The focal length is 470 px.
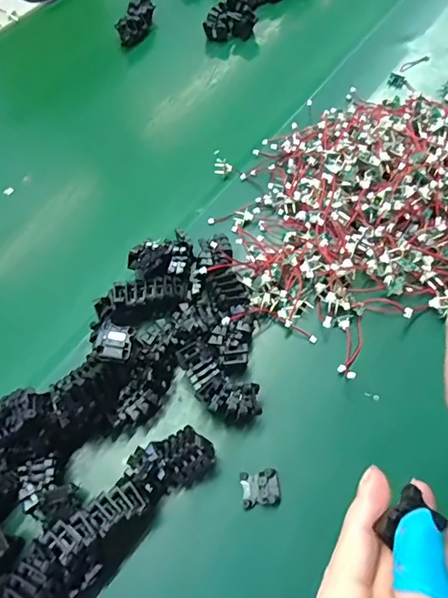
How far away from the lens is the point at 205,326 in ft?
1.100

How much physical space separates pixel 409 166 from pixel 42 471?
34.5cm

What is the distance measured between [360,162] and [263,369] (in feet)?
0.607

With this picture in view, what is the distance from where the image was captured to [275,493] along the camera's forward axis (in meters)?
0.298

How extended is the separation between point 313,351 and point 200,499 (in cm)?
12.9

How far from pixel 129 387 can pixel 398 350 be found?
193 millimetres

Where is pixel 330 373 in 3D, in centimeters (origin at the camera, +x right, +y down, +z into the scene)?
(7.6, 5.3, 34.0)

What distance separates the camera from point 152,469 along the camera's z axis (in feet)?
0.941

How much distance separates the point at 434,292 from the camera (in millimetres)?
362

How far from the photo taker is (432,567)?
0.541 feet

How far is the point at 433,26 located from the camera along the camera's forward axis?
0.528 meters

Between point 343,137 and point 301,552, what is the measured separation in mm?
332

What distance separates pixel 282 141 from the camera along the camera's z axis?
0.439m

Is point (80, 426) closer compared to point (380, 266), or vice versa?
point (80, 426)

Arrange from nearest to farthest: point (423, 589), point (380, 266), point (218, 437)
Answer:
point (423, 589) < point (218, 437) < point (380, 266)

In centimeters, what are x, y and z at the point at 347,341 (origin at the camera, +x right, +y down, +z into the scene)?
(9.1, 3.1, 35.1)

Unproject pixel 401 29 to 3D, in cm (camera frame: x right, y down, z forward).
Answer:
(19.6, -29.6, 51.8)

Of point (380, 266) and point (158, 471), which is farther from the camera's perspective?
point (380, 266)

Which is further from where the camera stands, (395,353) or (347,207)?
(347,207)

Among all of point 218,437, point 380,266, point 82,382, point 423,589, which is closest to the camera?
point 423,589

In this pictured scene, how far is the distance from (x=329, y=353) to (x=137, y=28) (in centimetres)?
44.6

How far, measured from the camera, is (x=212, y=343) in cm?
33.3

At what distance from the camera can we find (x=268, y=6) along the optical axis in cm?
57.9
